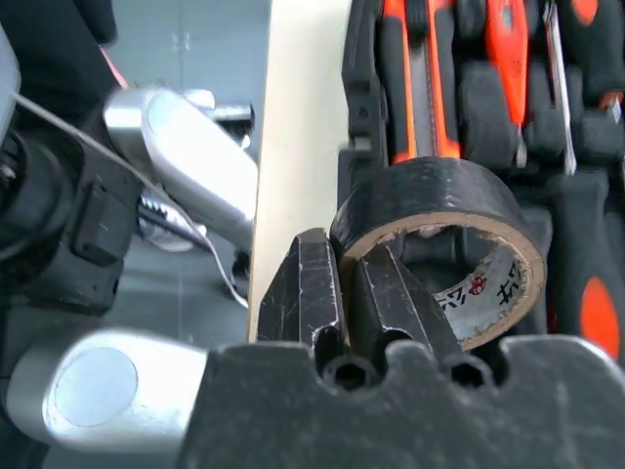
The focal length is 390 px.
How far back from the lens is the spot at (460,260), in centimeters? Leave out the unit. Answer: 15.0
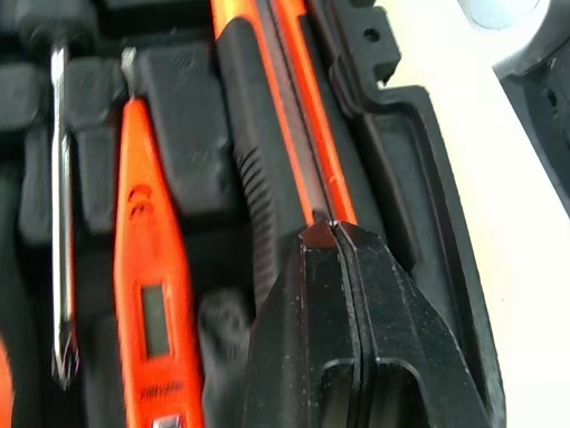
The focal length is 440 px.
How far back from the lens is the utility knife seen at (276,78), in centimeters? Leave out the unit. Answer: 11.9
